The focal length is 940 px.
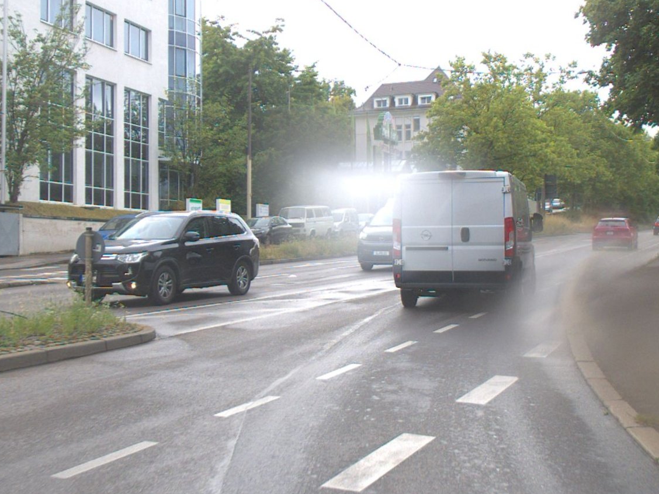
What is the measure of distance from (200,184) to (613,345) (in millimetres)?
42775

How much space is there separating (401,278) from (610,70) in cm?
1491

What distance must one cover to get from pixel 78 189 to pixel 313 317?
31.7 metres

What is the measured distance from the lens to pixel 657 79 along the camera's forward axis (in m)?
22.8

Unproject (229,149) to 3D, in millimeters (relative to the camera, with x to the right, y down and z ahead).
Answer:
(-5649, -5265, 53282)

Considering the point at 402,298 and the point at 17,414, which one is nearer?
the point at 17,414

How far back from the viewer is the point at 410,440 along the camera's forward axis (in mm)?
6742

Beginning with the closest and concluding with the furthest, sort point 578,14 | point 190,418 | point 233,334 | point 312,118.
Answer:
point 190,418 → point 233,334 → point 578,14 → point 312,118

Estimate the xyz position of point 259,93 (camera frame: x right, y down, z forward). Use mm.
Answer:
(-4873, -10101, 64714)

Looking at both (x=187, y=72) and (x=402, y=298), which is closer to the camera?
(x=402, y=298)

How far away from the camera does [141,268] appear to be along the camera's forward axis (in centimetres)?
1603

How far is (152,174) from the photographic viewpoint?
166 ft

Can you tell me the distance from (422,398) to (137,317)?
688cm

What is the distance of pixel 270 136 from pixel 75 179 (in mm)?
18594

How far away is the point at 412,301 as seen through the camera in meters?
15.8

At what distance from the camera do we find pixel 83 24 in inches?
1744

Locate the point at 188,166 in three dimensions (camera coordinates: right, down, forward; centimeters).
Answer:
(-773, -423, 5136)

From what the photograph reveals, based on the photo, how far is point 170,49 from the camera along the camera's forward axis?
5256cm

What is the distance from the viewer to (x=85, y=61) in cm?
4434

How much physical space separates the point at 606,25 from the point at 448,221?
12.5 meters

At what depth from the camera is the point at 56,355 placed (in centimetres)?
1002

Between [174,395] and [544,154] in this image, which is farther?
[544,154]

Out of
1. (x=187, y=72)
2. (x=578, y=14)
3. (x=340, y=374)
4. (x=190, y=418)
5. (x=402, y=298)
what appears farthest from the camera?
(x=187, y=72)
